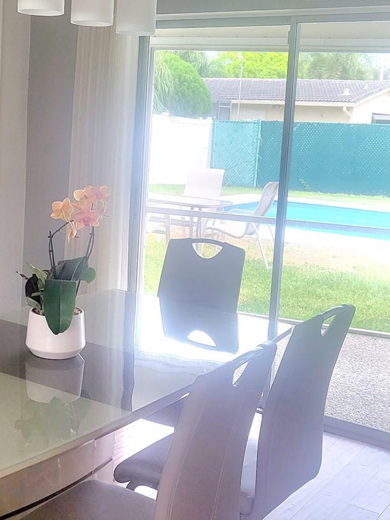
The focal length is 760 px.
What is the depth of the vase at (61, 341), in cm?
232.2
